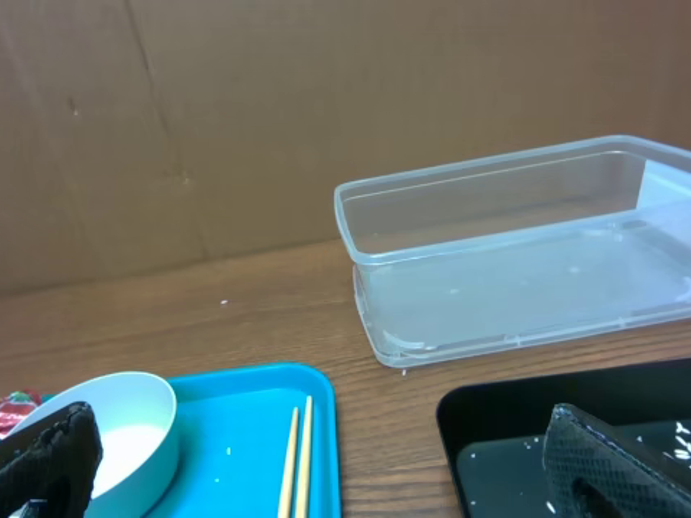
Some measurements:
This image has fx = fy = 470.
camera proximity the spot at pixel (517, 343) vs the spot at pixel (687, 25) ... The spot at pixel (517, 343).
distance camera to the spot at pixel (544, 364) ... 36 centimeters.
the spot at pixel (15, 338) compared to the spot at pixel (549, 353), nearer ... The spot at pixel (549, 353).
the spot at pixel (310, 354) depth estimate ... 42 centimeters.
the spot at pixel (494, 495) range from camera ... 27 centimeters.
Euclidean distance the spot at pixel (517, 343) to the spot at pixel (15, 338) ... 54 centimeters.
